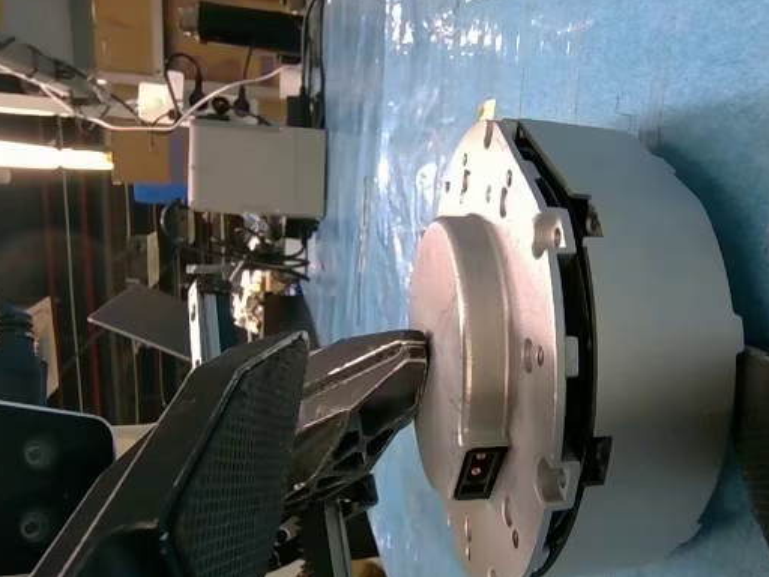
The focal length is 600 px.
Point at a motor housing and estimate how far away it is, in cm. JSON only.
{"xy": [649, 356], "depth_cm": 9.0}
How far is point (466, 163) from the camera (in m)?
0.124
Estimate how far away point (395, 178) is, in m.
0.383
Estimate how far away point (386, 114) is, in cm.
40.8
